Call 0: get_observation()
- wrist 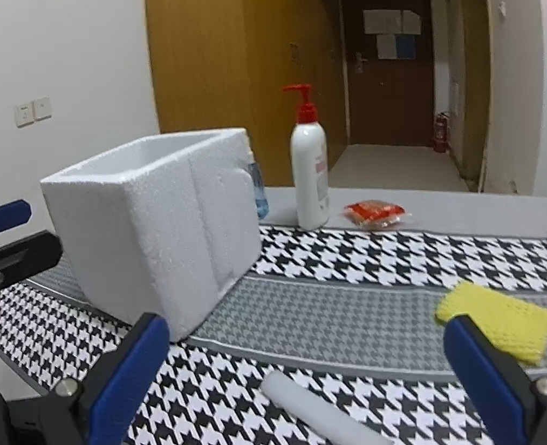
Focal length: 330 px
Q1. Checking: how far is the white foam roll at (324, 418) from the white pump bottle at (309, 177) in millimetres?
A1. Approximately 305 mm

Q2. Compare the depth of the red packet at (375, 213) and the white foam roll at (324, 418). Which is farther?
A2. The red packet

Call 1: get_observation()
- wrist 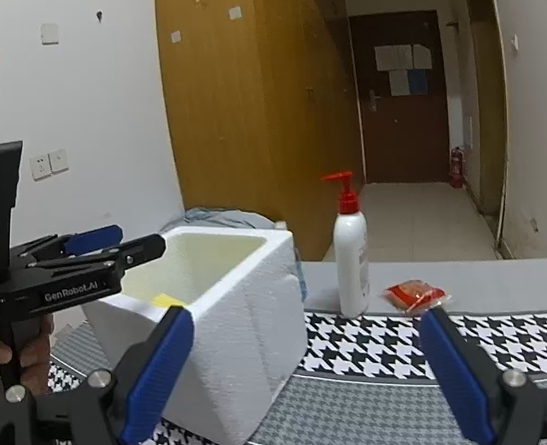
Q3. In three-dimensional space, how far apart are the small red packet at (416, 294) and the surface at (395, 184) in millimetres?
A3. Approximately 3597 mm

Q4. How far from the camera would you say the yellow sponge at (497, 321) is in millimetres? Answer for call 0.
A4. Approximately 237 mm

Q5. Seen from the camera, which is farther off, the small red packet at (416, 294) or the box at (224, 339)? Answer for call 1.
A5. The small red packet

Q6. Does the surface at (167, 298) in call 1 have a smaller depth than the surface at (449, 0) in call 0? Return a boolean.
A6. True

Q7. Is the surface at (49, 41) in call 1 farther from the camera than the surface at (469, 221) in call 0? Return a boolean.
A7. True

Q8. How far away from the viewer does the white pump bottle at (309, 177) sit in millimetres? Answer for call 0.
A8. Approximately 433 mm

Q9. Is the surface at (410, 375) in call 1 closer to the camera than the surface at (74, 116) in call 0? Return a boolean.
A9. True

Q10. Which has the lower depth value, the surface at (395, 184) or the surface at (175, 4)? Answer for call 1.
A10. The surface at (175, 4)

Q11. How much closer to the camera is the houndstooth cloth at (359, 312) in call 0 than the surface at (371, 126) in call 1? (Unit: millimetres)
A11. 3374 mm

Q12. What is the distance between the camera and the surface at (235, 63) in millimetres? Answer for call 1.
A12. Approximately 1427 mm

